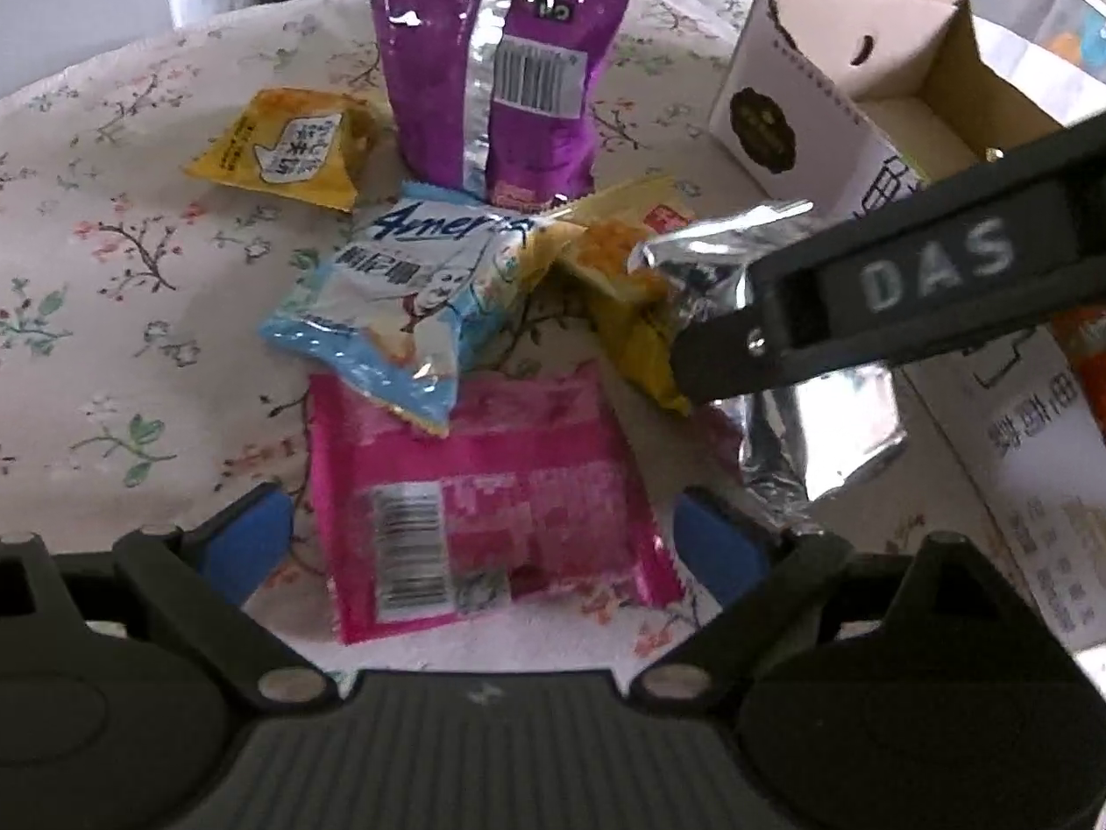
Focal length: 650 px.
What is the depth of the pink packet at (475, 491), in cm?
16.0
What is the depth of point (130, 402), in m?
0.169
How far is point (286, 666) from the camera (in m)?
0.063
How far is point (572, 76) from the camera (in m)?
0.164
